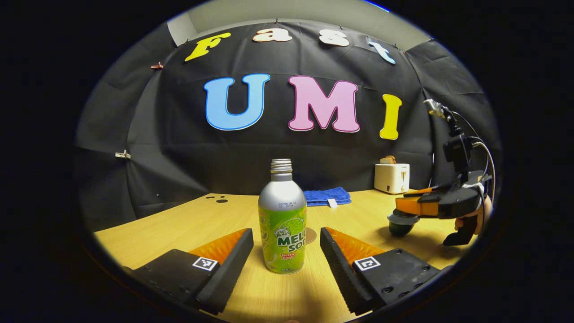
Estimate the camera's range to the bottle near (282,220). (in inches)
About 5.3 in.
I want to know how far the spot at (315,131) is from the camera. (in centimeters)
56.4 cm, roughly.
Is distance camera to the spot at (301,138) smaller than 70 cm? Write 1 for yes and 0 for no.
1
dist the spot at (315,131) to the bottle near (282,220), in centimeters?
About 49.1 cm.
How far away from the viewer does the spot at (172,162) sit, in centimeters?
52.9 cm, roughly.
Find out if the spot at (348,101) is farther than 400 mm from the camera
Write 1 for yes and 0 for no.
1
